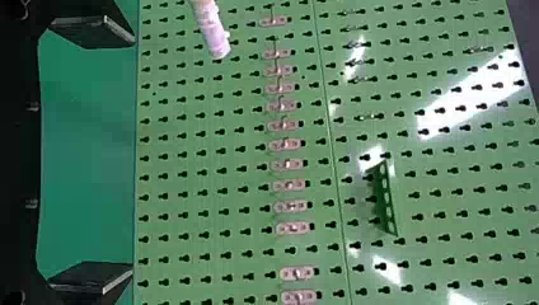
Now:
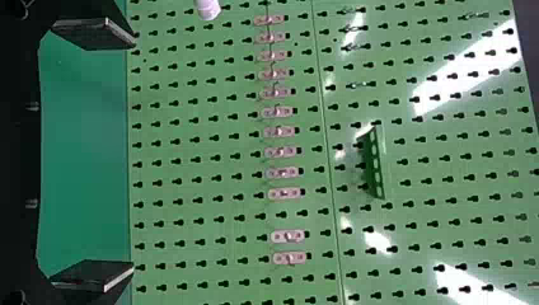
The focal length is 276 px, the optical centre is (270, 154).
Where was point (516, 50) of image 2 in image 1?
[524, 82]
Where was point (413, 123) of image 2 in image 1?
[423, 156]
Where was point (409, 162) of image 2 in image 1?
[421, 195]
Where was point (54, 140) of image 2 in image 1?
[62, 177]
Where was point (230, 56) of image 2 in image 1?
[238, 89]
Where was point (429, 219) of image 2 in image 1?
[444, 255]
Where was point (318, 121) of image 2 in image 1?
[326, 154]
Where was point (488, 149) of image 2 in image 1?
[502, 182]
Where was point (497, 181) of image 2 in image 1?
[514, 215]
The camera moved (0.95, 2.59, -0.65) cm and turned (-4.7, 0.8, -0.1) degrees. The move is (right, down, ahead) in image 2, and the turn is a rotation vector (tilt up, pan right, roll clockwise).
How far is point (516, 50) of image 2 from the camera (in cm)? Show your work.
Same point in image 1: (524, 82)
Lens distortion: small
Corrected for the turn = (524, 82) rotated by (4.7, -0.8, 0.1) degrees = (523, 59)
Parallax in y = 59 - 50 = 9 px, too small to triangulate
Depth by eye ≈ 67.1 cm
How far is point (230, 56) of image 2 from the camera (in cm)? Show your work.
Same point in image 1: (238, 89)
Lens distortion: small
Corrected for the turn = (238, 89) rotated by (4.7, -0.8, 0.1) degrees = (233, 64)
Parallax in y = 64 - 56 = 8 px, too small to triangulate
Depth by eye ≈ 70.8 cm
